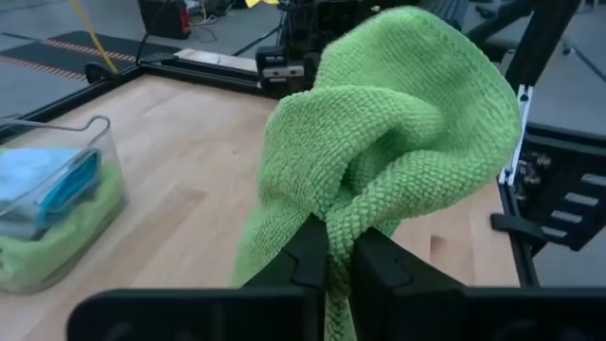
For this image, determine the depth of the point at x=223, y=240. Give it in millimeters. 347 millimeters
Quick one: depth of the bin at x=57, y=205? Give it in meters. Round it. 0.29 meters
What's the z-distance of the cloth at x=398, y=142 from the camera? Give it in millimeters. 96 millimeters
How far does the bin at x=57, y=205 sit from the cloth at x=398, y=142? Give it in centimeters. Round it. 34 centimeters
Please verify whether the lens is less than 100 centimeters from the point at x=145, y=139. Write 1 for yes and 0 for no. 1
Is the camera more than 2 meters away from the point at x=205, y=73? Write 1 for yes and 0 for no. 0
